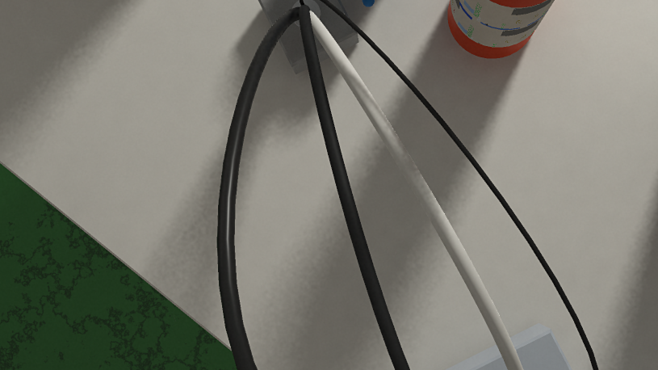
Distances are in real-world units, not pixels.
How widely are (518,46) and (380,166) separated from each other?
151 mm

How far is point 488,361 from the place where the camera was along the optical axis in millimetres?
641

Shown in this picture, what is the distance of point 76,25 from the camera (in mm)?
745

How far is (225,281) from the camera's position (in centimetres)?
46.2

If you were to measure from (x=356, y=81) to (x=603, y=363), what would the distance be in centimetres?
33.2

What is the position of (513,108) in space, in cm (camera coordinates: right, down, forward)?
(15.6, -6.4, 71.1)

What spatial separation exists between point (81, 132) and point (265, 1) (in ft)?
0.651

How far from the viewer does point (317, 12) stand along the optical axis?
691 mm

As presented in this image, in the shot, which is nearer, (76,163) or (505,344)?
(505,344)

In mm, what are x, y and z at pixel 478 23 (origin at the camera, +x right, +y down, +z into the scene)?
(112, -121, 629)

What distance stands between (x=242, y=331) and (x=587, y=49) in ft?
1.363

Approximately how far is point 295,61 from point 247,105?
0.555 feet

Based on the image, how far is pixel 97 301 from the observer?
1.642 meters

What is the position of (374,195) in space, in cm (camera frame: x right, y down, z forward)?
(3.8, 0.9, 71.4)

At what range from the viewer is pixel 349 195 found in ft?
1.752

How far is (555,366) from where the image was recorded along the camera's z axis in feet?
2.084

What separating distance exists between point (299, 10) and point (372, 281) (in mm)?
232

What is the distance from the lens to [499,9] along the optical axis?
57.6 cm

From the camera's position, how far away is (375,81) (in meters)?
0.721
